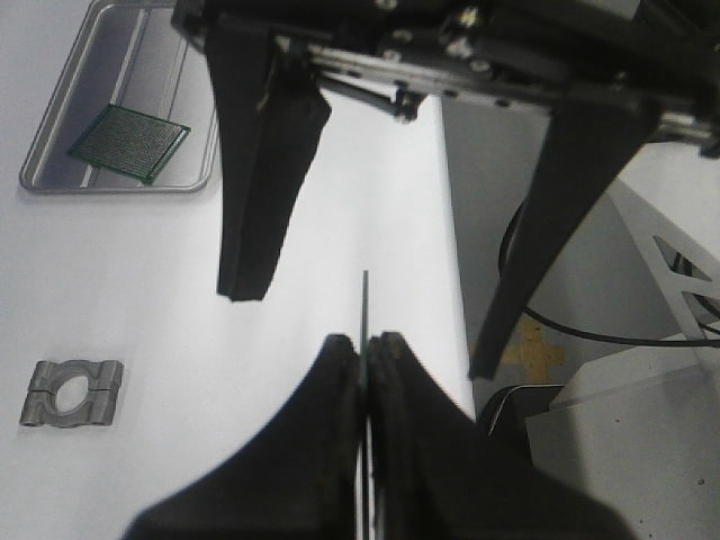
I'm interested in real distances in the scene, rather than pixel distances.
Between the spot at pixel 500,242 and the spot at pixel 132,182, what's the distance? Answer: The vector from the spot at pixel 500,242 to the spot at pixel 132,182 has a length of 37.4 in.
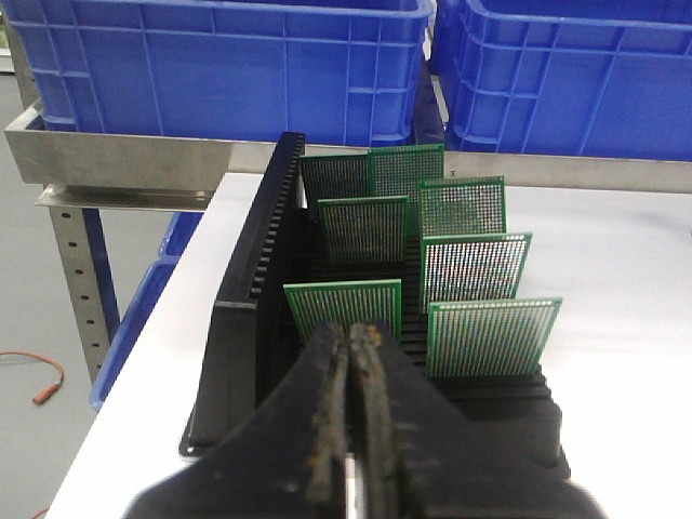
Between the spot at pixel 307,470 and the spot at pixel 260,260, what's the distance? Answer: The vector from the spot at pixel 307,470 to the spot at pixel 260,260 has a length of 8.8 in.
